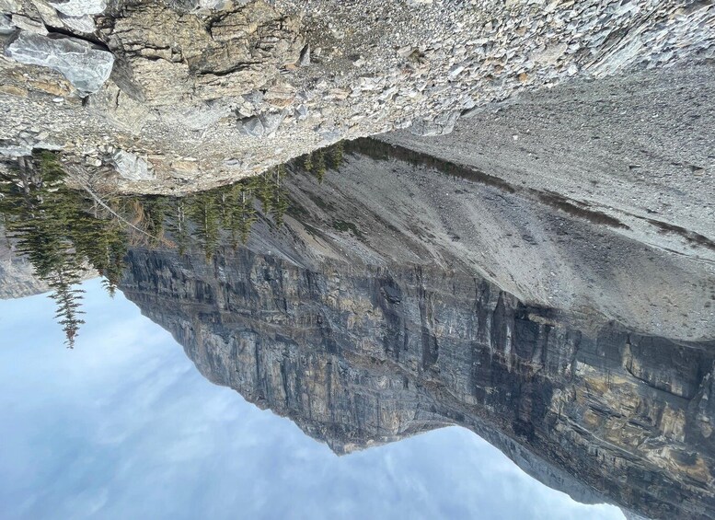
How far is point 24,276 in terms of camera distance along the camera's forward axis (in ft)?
168

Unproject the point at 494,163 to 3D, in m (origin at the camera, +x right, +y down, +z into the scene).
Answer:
(5.09, -3.59, 15.38)

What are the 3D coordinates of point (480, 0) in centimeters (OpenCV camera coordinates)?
(214, -450, 719)

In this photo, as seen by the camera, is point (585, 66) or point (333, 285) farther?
point (333, 285)

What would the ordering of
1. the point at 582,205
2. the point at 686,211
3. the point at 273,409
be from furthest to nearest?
the point at 273,409
the point at 582,205
the point at 686,211

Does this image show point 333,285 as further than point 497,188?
Yes

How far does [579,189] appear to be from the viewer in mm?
14805

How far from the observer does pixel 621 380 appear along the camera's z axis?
2173 cm

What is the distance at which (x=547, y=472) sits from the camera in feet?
86.0

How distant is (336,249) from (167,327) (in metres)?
24.5

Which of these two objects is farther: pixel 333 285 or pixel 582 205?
pixel 333 285

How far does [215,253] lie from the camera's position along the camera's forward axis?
34.1 meters

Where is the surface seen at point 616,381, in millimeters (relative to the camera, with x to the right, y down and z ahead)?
(13660, 6417, 21875)

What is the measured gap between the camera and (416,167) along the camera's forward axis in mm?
18406

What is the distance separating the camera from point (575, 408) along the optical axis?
76.7ft

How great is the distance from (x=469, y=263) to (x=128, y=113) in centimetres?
1905

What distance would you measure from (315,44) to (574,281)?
1805cm

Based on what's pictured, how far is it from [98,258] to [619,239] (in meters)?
20.8

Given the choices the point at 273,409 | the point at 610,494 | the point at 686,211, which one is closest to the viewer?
the point at 686,211

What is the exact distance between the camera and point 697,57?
905cm

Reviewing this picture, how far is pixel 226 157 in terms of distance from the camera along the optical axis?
34.1 feet

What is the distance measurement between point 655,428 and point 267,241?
25358 mm

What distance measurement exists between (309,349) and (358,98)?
2976 cm
